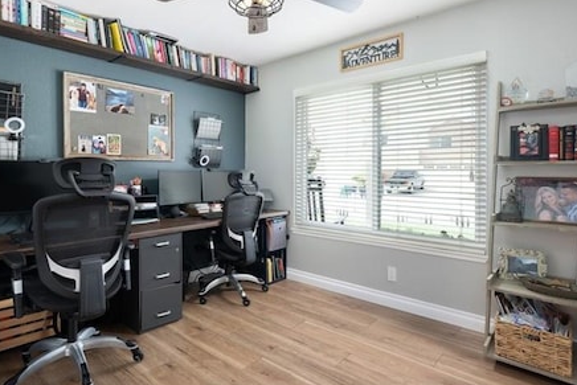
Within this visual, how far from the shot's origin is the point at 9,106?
2.23 m

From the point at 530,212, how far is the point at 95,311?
2696mm

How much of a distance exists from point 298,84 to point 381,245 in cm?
184

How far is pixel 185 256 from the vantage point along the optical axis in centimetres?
300

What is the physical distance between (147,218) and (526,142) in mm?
2827

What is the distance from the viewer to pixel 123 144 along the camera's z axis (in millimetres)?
2920

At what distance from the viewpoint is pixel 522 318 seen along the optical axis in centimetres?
219

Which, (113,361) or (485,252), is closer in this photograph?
(113,361)

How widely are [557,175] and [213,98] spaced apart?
3107 mm

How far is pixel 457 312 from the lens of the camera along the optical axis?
107 inches

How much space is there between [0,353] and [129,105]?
2061 mm

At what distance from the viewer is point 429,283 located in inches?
111

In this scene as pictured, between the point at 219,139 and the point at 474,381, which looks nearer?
the point at 474,381

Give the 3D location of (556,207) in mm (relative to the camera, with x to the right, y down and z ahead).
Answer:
(1658, 77, 2243)

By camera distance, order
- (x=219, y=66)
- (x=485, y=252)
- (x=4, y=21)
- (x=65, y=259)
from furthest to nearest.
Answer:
1. (x=219, y=66)
2. (x=485, y=252)
3. (x=4, y=21)
4. (x=65, y=259)

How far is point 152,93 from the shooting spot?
310 cm

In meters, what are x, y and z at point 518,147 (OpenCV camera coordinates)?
(1.45, -0.30, 2.24)

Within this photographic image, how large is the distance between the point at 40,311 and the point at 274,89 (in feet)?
9.71

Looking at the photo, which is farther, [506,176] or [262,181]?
[262,181]

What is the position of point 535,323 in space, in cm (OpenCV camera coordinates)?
(143, 75, 214)

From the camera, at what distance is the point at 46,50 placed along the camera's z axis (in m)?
2.40

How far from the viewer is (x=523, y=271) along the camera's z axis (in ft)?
7.84

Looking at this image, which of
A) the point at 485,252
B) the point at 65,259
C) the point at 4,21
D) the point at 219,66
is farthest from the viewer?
the point at 219,66
